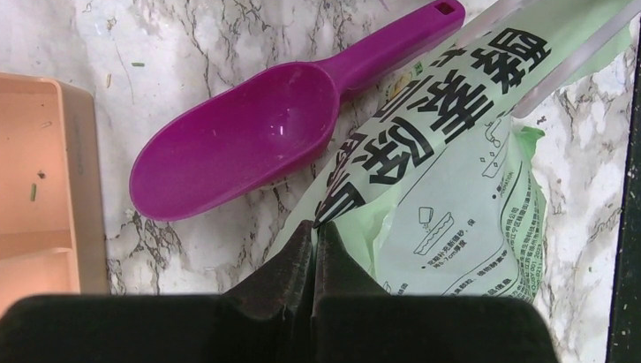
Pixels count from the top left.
Q: How much more remote from the camera is the spot at (179, 261) than the spot at (103, 324)? No need to be exact.
A: The spot at (179, 261) is farther by 21cm.
Q: What distance is the spot at (423, 4) from the camera at? No need to be exact.
A: The depth is 26cm.
Q: Camera-to-spot at (224, 11) range? No need to be exact.
A: Roughly 24cm.
Q: Find out if the spot at (561, 54) is farther than 5cm from the camera
A: yes
